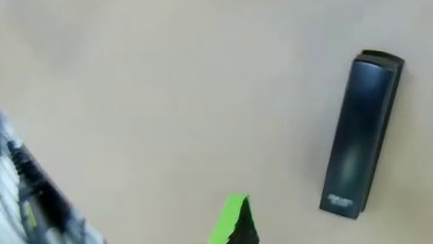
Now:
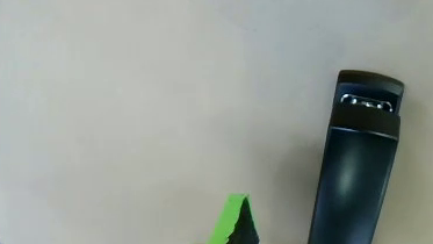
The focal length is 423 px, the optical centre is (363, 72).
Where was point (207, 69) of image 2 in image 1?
[274, 45]
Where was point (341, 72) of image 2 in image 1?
[364, 50]
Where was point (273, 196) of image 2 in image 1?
[308, 139]
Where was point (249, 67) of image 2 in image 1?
[303, 46]
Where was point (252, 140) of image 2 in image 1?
[299, 96]
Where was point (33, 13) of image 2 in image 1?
[146, 1]
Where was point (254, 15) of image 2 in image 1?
[311, 12]
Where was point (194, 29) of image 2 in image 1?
[269, 19]
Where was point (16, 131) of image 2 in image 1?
[110, 89]
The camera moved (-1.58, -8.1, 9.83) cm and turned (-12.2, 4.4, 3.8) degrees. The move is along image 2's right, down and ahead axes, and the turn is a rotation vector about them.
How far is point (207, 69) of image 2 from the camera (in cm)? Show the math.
In image 1: (274, 45)
Lens distortion: too large to triangulate
Depth ≈ 21.0 cm
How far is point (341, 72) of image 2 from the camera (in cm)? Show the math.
In image 1: (364, 50)
Lens distortion: small
Corrected for the turn = (364, 50) rotated by (12.2, -4.4, -3.8) degrees = (326, -42)
Parallax in y = -42 − 72 = -114 px
Pixels from centre = -42 − 72 = -114 px
Depth = (focal length × move down − pixels from centre × move ahead) ÷ parallax = (423 × (-8.1) − (-114) × 9.83) ÷ (-114) = (-3426.3 − (-1120.62)) ÷ (-114) = -2305.68 ÷ (-114) = 20.2 cm
